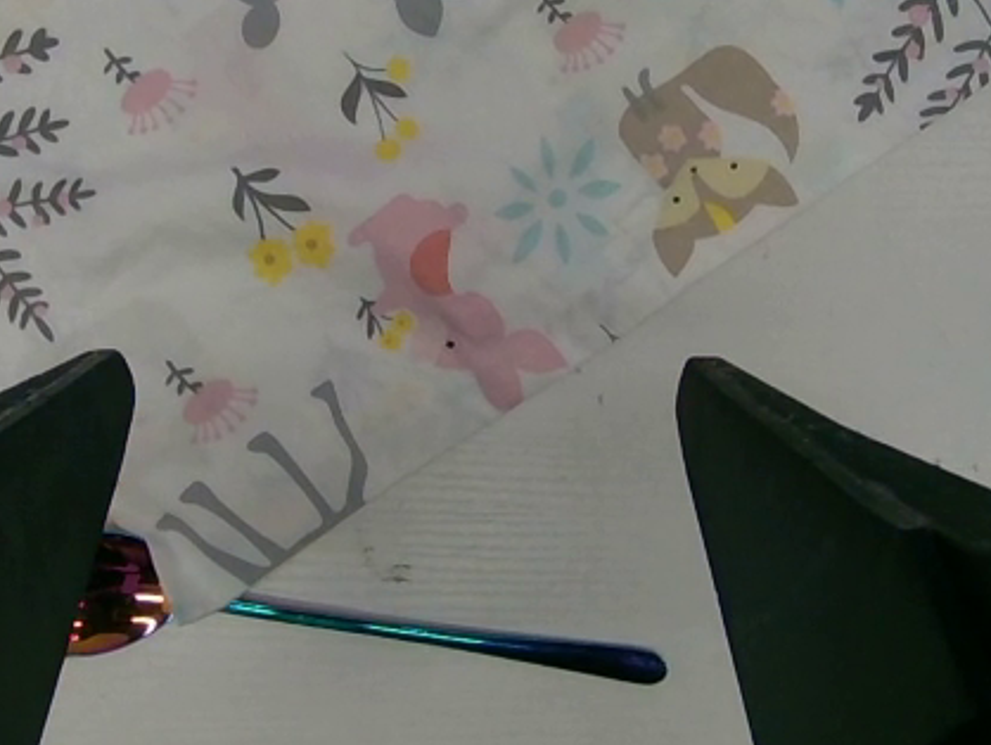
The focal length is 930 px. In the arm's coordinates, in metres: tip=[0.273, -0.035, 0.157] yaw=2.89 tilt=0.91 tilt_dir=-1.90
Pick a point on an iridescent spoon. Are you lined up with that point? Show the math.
Iridescent spoon: at (124, 608)
Spot straight below the gripper: (379, 333)
Gap right in the image ≈ -0.076 m
Gap up in the image ≈ -0.082 m
Image right, in the arm's axes = (cos(yaw), sin(yaw)) = (cos(2.89), sin(2.89)) = (-0.969, 0.249)
Image up, in the arm's axes = (-sin(yaw), cos(yaw)) = (-0.249, -0.969)
Move = gap right · image right + gap up · image up = -0.076 · (-0.969, 0.249) + (-0.082) · (-0.249, -0.969) = (0.094, 0.061) m
Goal = tip + move = (0.273, -0.035) + (0.094, 0.061) = (0.367, 0.026) m
Distance to move = √(0.094² + 0.061²) = 0.112 m
Lined up (within 0.02 m)? 0.112 ≥ 0.02, so no
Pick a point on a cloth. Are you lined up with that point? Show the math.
Cloth: at (318, 51)
Spot straight below the gripper: (379, 333)
Gap right in the image ≈ -0.019 m
Gap up in the image ≈ 0.087 m
Image right, in the arm's axes = (cos(yaw), sin(yaw)) = (cos(2.89), sin(2.89)) = (-0.969, 0.249)
Image up, in the arm's axes = (-sin(yaw), cos(yaw)) = (-0.249, -0.969)
Move = gap right · image right + gap up · image up = -0.019 · (-0.969, 0.249) + 0.087 · (-0.249, -0.969) = (-0.003, -0.089) m
Goal = tip + move = (0.273, -0.035) + (-0.003, -0.089) = (0.270, -0.124) m
Distance to move = √((-0.003)² + (-0.089)²) = 0.089 m
Lined up (within 0.02 m)? 0.089 ≥ 0.02, so no
